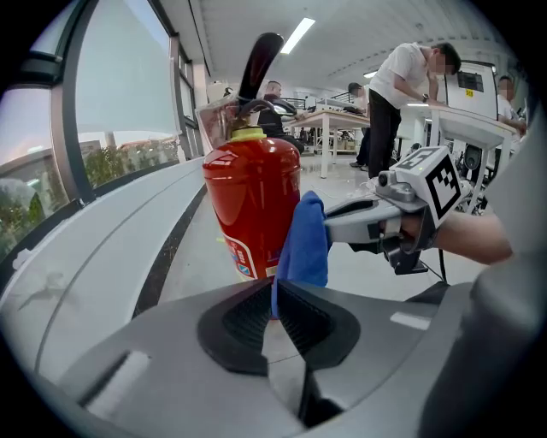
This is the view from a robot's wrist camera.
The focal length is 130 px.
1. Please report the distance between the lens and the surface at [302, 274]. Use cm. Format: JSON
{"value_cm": 13.1}
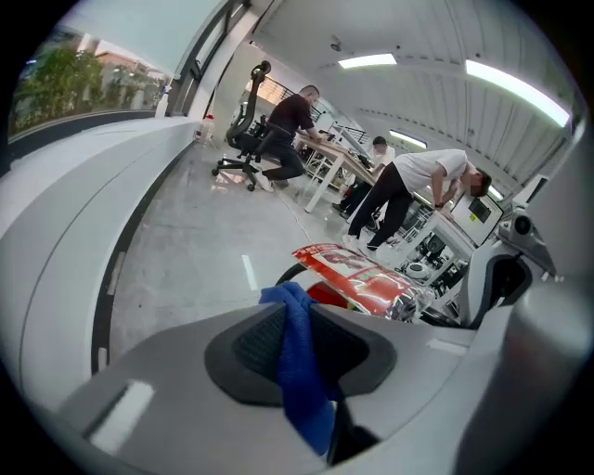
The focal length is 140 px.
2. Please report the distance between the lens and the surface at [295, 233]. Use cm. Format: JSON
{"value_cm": 107.6}
